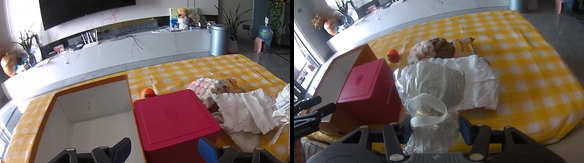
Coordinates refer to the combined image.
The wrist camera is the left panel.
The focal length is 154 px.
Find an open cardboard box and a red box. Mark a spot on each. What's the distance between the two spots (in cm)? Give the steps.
Open cardboard box: pixel (86, 114), depth ≈ 39.4 cm
Red box: pixel (174, 119), depth ≈ 23.6 cm
Offset across the image ≈ 23.7 cm
Depth offset = 39.4 - 23.6 = 15.8 cm
Distance = √(offset across the image² + depth offset²) = √(23.7² + 15.8²) = 28.5 cm
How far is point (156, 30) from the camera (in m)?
1.757
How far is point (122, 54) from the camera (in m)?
1.637
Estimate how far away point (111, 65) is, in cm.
167.5
